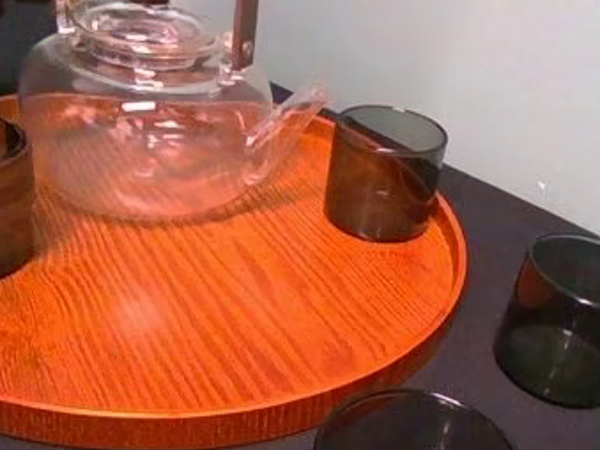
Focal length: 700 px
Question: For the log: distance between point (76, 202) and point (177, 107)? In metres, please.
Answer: ~0.077 m

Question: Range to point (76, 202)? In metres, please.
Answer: About 0.391 m from the camera.

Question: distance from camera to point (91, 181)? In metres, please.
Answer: 0.381 m, roughly.

